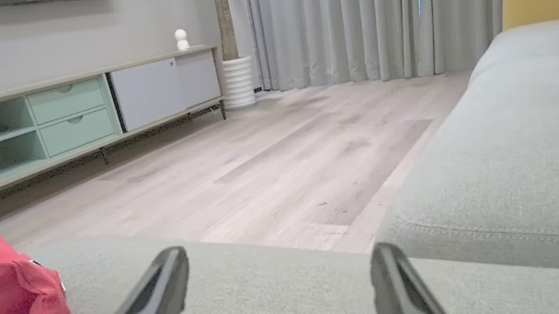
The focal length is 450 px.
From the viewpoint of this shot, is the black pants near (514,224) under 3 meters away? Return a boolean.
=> black pants not found
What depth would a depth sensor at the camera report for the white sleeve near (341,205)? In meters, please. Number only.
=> no white sleeve visible
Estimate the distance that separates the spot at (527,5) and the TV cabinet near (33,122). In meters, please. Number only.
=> 2.41
